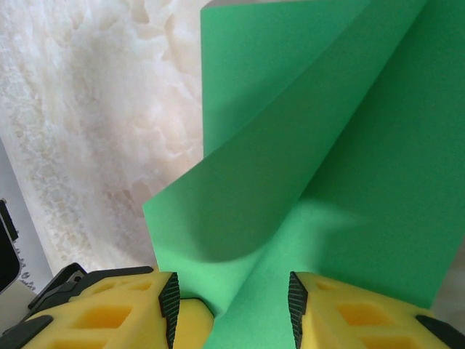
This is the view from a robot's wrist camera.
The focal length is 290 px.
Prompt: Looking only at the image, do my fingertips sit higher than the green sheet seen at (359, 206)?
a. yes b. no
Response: b. no

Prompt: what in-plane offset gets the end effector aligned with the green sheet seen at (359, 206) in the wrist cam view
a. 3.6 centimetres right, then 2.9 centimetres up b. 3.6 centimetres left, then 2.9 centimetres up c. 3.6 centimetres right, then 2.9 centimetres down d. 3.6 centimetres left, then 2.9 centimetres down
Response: a. 3.6 centimetres right, then 2.9 centimetres up

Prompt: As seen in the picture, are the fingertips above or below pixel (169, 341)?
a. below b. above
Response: b. above

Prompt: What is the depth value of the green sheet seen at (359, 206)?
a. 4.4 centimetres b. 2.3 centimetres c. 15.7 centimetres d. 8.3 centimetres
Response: d. 8.3 centimetres

